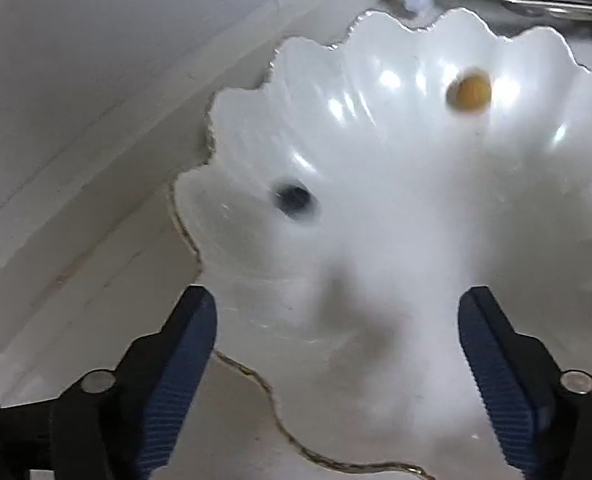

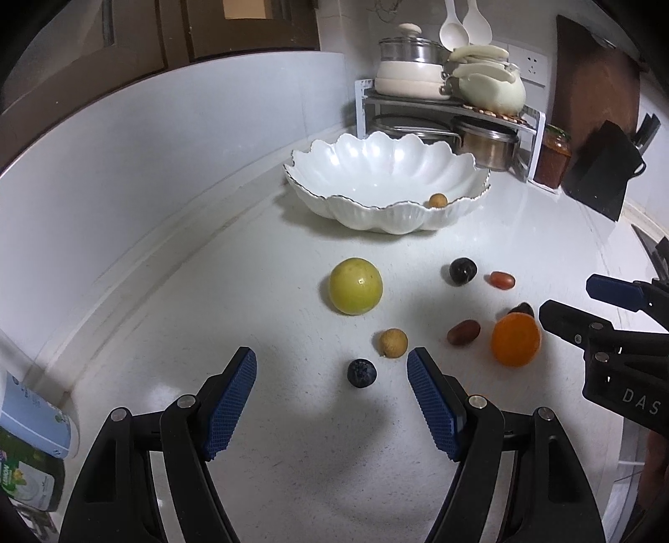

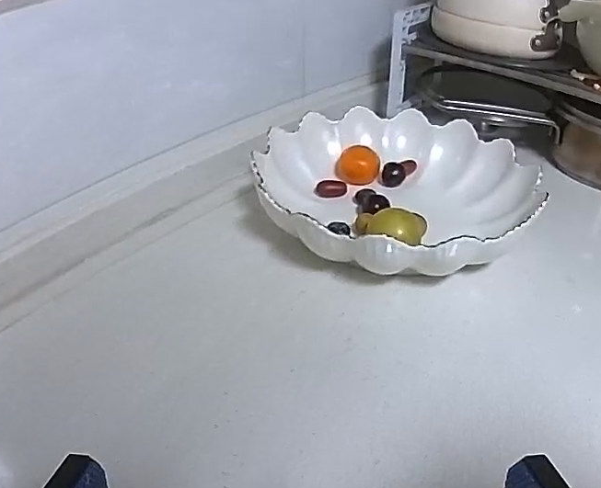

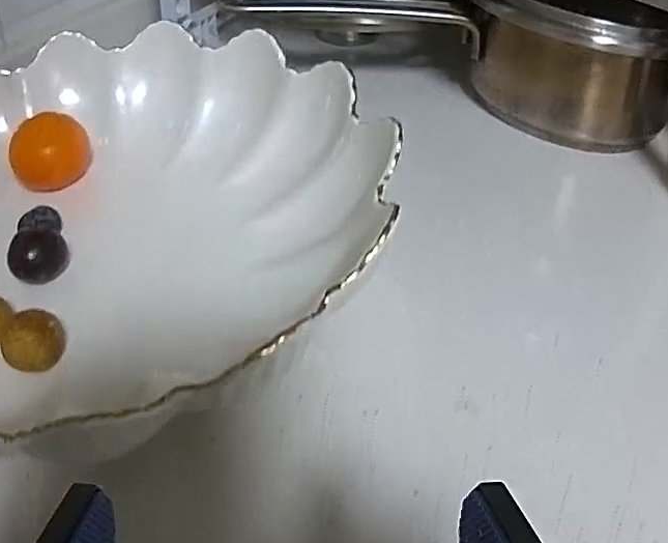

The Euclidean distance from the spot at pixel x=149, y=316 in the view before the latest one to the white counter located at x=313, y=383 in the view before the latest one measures 152 millimeters.
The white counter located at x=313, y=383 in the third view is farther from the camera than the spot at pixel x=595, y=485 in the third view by 83 millimeters.
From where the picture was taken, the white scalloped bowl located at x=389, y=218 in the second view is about 238 millimeters away.
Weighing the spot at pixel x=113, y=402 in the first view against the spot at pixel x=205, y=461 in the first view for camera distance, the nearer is the spot at pixel x=113, y=402 in the first view.
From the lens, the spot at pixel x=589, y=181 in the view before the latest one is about 645 millimeters away.
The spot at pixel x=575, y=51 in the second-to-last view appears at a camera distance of 677 millimeters.
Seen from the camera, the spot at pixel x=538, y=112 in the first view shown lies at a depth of 258 millimeters.
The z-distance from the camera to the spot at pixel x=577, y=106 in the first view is 241 millimeters.
